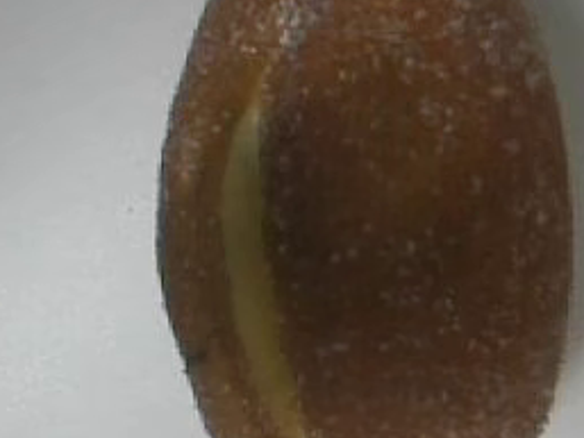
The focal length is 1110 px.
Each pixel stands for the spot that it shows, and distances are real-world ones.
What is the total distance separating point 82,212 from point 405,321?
94 mm

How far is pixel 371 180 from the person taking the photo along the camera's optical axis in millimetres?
153

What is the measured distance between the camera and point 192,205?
0.157 m

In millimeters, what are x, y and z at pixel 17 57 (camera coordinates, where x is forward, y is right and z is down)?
(225, -55, -33)

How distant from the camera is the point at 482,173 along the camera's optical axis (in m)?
0.157

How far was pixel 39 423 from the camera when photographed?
0.234 m

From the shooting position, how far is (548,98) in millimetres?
170

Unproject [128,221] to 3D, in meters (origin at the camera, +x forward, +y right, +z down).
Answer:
(0.226, -0.033, 0.000)

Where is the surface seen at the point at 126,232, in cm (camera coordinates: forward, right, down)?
(22.6, -3.4, 0.3)

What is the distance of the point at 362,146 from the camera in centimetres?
15.3

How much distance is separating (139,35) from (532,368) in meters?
0.107

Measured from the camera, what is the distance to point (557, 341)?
0.163m

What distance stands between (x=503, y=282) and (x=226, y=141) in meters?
0.044

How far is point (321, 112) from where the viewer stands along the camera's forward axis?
0.151 meters

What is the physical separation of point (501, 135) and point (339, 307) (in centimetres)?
3.4

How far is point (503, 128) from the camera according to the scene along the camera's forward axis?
16.0 cm

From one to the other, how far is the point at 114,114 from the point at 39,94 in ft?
0.052
